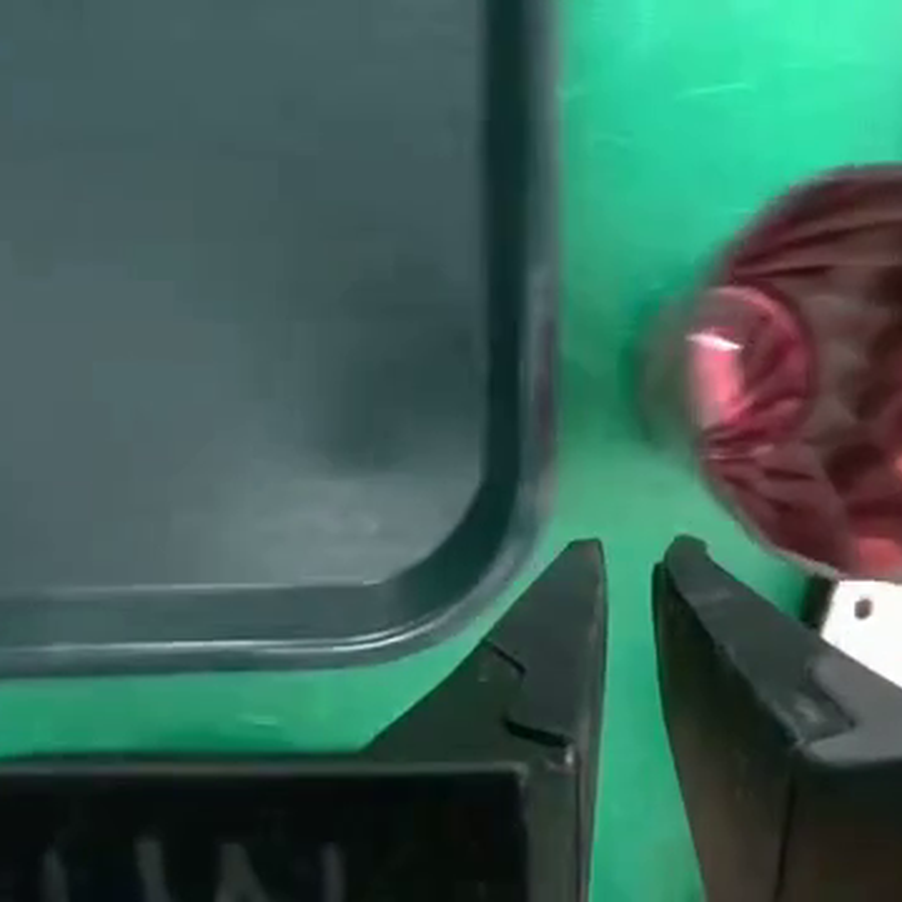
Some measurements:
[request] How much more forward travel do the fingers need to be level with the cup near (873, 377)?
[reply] 19.0 cm
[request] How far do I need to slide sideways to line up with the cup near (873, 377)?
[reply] right: 10.0 cm
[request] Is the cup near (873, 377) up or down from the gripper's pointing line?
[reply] down
